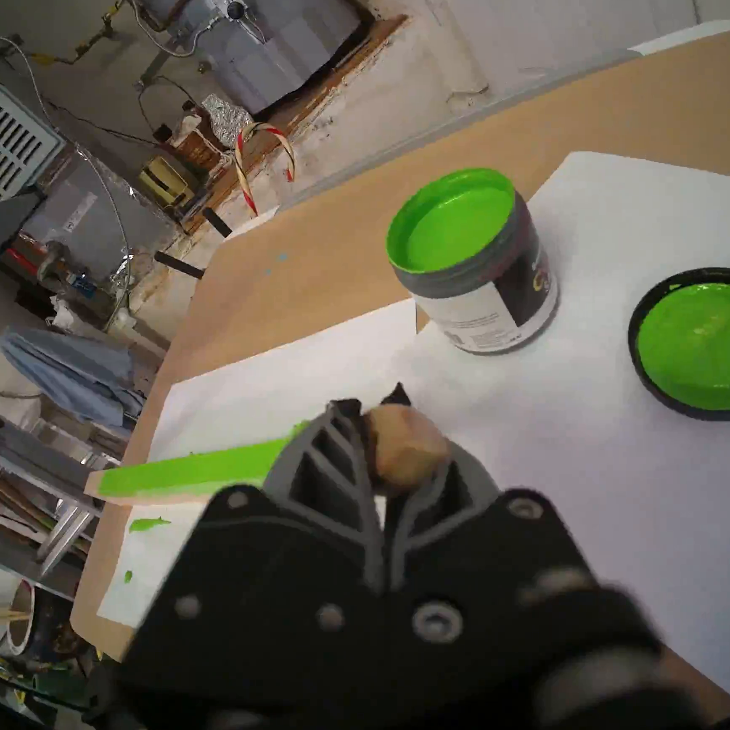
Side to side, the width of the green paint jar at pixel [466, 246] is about 6 cm.
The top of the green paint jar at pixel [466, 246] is 8 cm above the work surface.
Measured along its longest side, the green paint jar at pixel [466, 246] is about 10 cm.
